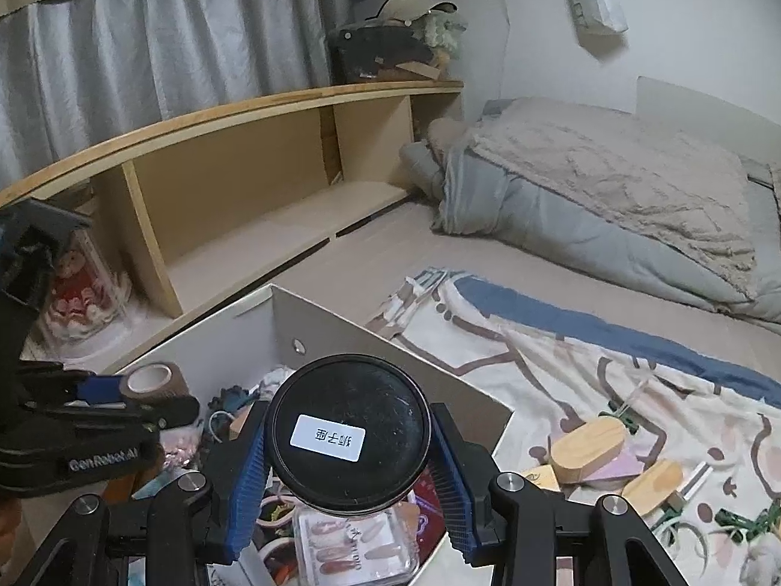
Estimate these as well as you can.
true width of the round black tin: 4.6 centimeters
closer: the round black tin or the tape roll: the round black tin
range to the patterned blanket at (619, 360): 36.3 centimeters
